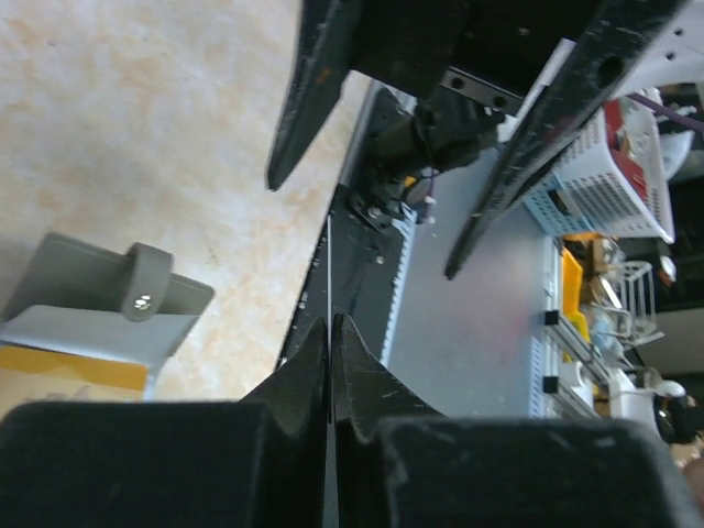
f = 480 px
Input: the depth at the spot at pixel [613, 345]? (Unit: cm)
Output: The camera is 306.7 cm from the spot at pixel [613, 345].
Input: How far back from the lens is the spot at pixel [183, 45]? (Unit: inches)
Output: Approximately 15.5 in.
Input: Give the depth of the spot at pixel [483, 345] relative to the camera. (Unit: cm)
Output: 67.3 cm from the camera.
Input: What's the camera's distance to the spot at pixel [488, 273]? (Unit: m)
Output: Roughly 0.733 m.
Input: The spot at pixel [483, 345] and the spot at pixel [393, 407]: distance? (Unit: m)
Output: About 0.626 m.
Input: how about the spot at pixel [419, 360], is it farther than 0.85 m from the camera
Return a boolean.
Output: False
